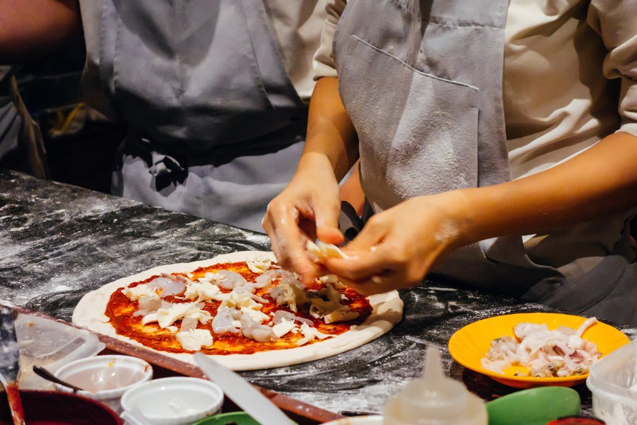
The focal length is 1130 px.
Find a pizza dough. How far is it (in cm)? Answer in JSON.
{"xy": [253, 360], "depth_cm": 104.4}
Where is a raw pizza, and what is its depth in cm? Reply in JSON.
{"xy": [238, 312], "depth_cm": 112.9}
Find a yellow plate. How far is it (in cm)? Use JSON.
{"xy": [504, 325], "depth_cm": 104.8}
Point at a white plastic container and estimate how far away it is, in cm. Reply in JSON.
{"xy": [104, 377], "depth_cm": 87.5}
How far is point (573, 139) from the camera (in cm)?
113.2
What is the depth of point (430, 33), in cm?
113.6
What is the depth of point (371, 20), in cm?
119.3
